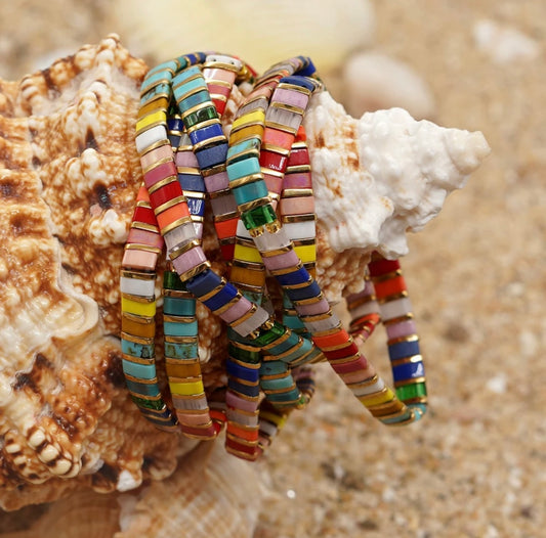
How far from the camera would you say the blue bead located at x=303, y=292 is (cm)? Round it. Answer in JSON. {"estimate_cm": 16}
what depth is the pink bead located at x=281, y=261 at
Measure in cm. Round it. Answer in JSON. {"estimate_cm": 16}
